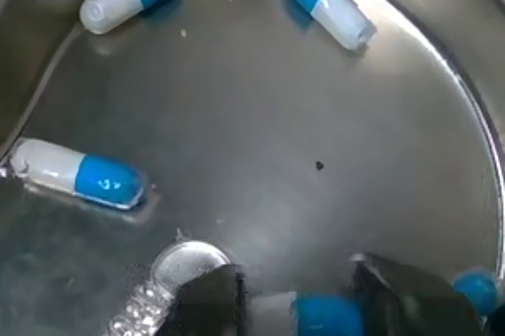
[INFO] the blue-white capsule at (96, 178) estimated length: 0.025 metres
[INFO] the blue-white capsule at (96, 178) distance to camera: 0.117 metres
